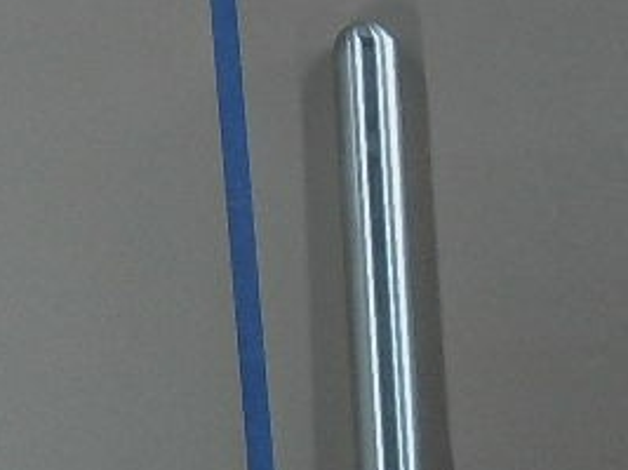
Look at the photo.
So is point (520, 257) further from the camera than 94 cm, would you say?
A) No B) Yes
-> A
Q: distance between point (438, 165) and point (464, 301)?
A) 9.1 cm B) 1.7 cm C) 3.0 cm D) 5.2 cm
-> D
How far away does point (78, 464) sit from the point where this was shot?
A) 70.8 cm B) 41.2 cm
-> B
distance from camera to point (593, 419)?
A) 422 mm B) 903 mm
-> A
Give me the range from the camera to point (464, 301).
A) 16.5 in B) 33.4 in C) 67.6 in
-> A
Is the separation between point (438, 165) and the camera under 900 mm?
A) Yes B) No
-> A
